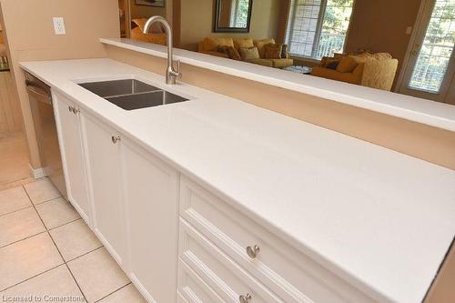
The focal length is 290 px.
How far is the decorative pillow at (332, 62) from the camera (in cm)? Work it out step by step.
Opposite edges: (320, 60), (339, 63)
Real size ~ 31.5 cm
Apparent size = sqrt((339 - 320)**2 + (63 - 60)**2) = 19 px
Distance = focal length * real size / apparent size = 290 * 31.5 / 19 = 480.8 cm
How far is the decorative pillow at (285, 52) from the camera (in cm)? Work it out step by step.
Opposite edges: (285, 43), (284, 58)
Real size ~ 35.6 cm
Apparent size = sqrt((285 - 284)**2 + (58 - 43)**2) = 15 px
Distance = focal length * real size / apparent size = 290 * 35.6 / 15 = 688.3 cm
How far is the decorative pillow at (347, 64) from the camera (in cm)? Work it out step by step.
Opposite edges: (337, 64), (357, 64)
Real size ~ 28.9 cm
Apparent size = 357 - 337 = 20 px
Distance = focal length * real size / apparent size = 290 * 28.9 / 20 = 419.1 cm
